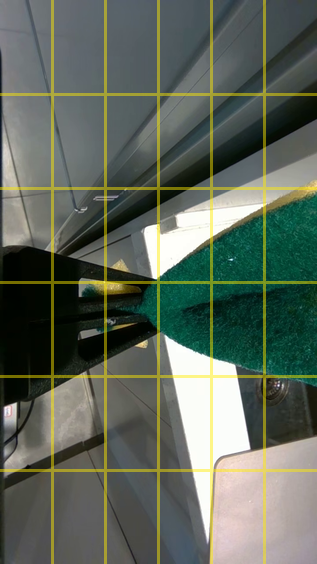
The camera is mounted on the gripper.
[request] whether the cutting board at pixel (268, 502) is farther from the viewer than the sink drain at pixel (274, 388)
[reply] No.
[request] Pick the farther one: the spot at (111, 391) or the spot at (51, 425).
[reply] The spot at (51, 425).
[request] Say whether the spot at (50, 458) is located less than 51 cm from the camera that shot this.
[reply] No.
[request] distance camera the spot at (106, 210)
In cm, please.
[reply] Roughly 41 cm.
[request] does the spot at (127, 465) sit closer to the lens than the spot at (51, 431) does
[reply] Yes.
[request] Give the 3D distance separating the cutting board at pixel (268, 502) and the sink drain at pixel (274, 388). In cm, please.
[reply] Roughly 36 cm.
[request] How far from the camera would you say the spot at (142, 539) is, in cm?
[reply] Roughly 66 cm.
